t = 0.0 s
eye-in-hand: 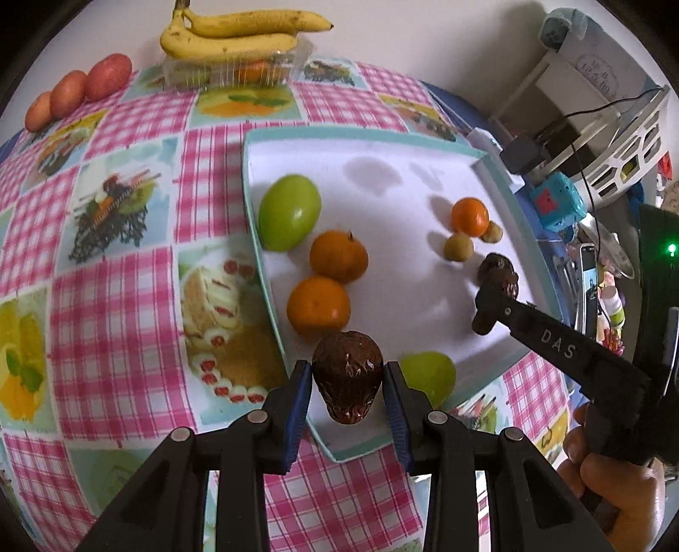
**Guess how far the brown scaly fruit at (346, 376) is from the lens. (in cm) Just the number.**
10.2

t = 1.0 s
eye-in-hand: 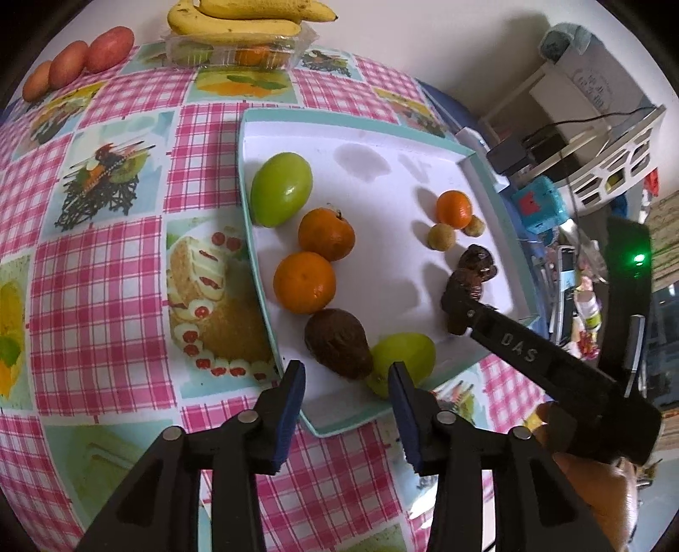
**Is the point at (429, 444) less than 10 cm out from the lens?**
yes

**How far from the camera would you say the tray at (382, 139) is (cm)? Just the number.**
23.0

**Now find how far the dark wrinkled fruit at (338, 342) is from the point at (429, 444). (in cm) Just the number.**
8.2

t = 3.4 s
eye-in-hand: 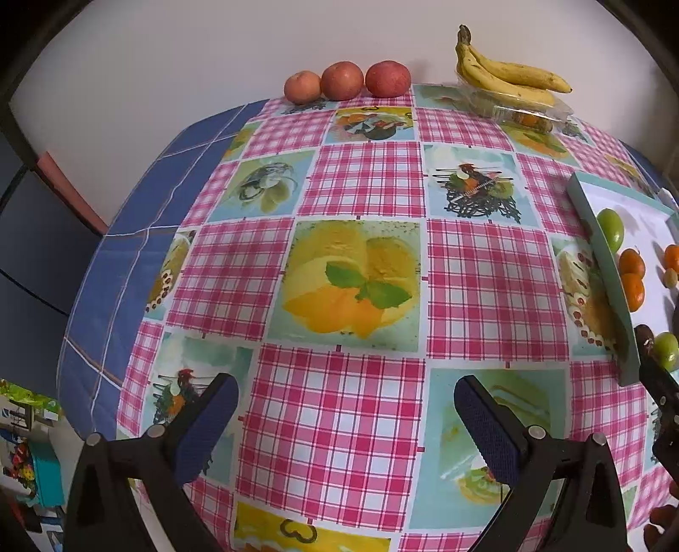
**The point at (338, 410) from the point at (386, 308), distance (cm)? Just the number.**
8.0

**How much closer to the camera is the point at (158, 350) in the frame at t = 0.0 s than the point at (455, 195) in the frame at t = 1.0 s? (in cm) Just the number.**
8.8

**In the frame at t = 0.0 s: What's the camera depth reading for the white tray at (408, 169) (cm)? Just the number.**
23.6

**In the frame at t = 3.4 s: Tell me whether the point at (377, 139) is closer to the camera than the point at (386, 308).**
no

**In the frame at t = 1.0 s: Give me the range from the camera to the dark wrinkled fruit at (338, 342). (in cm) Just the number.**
13.7

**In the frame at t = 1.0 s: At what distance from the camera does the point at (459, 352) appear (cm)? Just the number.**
21.1

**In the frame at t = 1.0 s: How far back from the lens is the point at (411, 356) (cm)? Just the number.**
14.9

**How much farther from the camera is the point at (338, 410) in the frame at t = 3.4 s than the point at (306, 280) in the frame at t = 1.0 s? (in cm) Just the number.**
2.5

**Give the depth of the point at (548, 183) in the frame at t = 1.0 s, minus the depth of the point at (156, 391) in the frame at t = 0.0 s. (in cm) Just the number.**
18.2

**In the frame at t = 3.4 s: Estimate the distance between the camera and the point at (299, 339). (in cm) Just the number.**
19.0

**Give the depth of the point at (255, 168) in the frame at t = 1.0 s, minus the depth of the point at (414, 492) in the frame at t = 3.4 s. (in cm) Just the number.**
4.3

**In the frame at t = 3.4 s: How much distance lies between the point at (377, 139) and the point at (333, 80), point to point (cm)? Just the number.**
18.1

